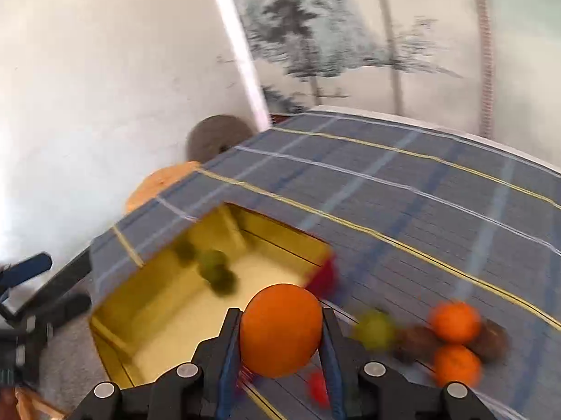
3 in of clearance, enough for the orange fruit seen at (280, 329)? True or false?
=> true
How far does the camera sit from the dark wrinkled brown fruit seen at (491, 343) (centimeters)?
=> 16.7 cm.
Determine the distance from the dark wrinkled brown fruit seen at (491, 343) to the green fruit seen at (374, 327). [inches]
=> I'd say 4.1 in.
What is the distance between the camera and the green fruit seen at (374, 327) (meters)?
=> Around 0.204 m.
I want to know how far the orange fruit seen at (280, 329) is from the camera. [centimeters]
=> The camera is 10.1 cm from the orange fruit seen at (280, 329).
